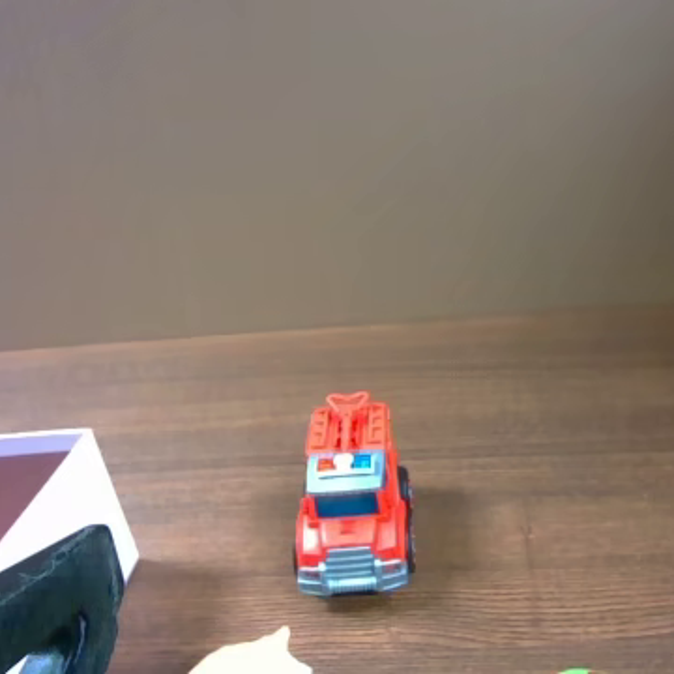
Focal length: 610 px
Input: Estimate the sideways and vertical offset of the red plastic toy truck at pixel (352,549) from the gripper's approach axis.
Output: 3.7 centimetres to the left; 14.9 centimetres down
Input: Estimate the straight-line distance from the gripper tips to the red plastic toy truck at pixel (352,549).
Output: About 21.8 centimetres
